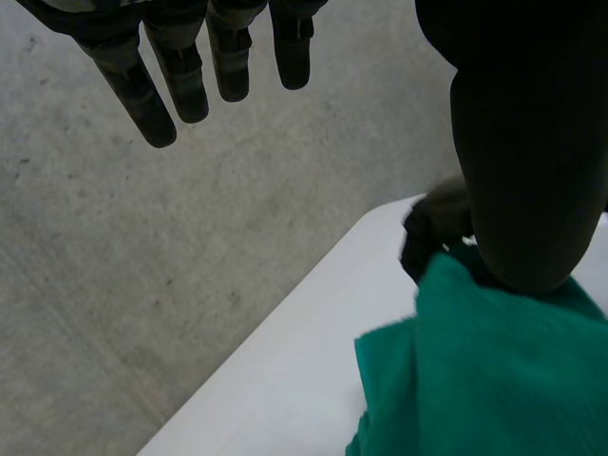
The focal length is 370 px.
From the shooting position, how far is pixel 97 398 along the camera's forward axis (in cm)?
51.4

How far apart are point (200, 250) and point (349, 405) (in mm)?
362

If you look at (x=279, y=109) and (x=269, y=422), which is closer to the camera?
(x=269, y=422)

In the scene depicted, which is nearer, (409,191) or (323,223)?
(323,223)

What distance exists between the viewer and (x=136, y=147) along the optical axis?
604mm

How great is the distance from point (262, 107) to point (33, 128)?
40.7 cm

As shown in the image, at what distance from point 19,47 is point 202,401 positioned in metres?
0.580

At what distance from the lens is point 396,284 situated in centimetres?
59.9

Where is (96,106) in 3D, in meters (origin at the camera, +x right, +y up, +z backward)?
(-0.325, 0.194, -0.577)

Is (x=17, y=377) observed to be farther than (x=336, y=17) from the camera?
No

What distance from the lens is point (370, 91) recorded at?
102.7cm

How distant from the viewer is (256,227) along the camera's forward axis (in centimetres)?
72.5

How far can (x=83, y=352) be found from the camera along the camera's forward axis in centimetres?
51.2

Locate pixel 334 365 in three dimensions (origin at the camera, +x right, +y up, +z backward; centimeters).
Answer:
(4.0, -17.8, -49.4)

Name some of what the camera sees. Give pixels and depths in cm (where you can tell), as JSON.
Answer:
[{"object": "towel", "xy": [494, 381]}, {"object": "desk", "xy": [286, 381], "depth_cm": 51.5}]

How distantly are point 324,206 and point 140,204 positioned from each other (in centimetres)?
40.0

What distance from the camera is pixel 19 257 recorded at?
1.594 feet

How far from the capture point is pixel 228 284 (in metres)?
0.669
